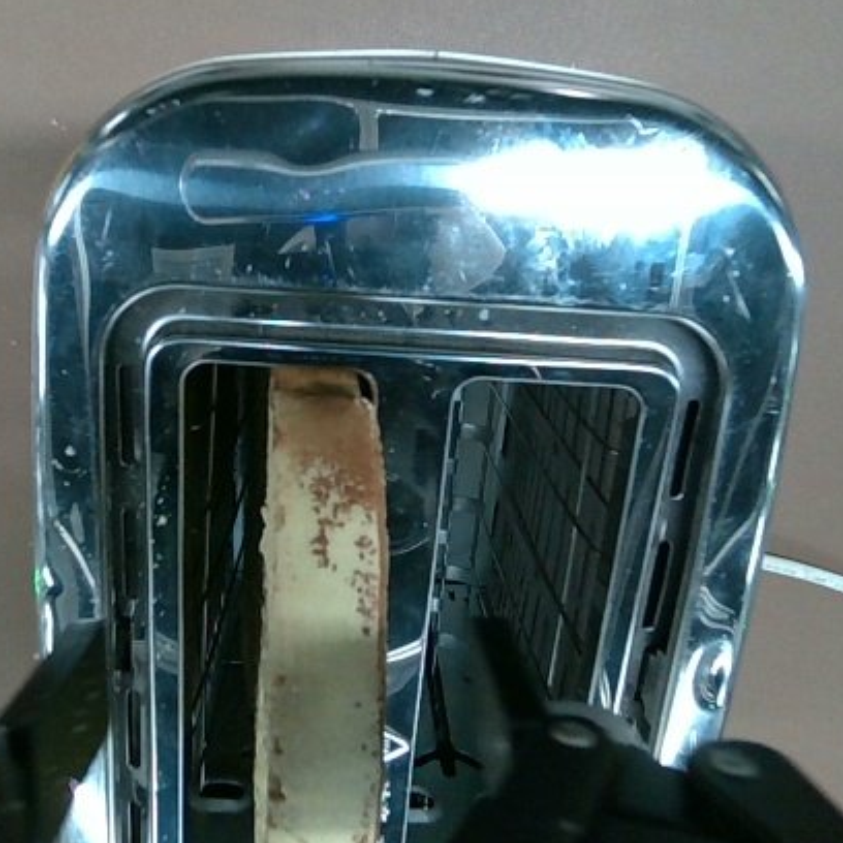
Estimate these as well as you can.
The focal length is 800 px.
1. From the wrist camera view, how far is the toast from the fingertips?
The gap from the gripper tips to the toast is around 4.8 centimetres.
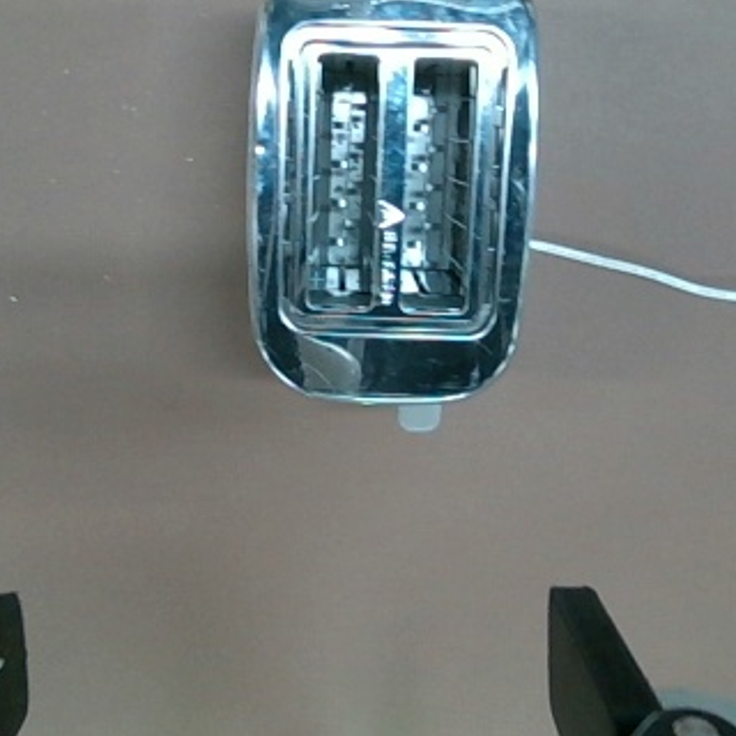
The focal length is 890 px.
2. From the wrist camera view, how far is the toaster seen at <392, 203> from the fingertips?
The gap from the gripper tips to the toaster seen at <392, 203> is around 34.3 centimetres.
